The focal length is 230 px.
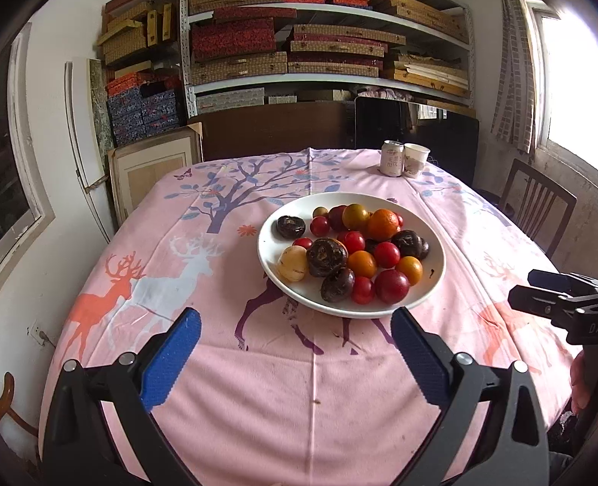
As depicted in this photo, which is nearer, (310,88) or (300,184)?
(300,184)

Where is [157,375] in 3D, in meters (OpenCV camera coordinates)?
(-0.051, 0.048, 0.063)

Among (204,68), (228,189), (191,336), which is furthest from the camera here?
(204,68)

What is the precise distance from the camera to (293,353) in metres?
0.214

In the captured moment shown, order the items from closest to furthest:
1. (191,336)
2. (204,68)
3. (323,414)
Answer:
(191,336)
(323,414)
(204,68)

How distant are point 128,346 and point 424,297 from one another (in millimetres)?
334

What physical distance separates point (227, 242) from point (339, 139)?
3.655 ft

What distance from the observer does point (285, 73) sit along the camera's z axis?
3.388 ft

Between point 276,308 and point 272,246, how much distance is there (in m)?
0.091

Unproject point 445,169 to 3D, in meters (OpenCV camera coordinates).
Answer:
(0.984, -0.497, 1.286)

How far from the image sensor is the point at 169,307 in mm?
255

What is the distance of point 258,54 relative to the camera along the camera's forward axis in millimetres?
933

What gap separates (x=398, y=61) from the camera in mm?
1022

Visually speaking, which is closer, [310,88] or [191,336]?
[191,336]

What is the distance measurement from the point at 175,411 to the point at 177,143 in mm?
1312

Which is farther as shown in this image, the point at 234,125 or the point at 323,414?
the point at 234,125

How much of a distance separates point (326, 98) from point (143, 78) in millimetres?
1211

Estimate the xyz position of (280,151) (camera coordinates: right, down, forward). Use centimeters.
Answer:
(-10.5, -51.8, 125.1)

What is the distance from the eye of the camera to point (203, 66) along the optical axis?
922mm

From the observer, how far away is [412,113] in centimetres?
110.7

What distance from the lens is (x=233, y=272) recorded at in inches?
12.11

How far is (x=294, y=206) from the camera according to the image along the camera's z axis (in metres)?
0.378

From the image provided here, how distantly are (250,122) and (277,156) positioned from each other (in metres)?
0.635
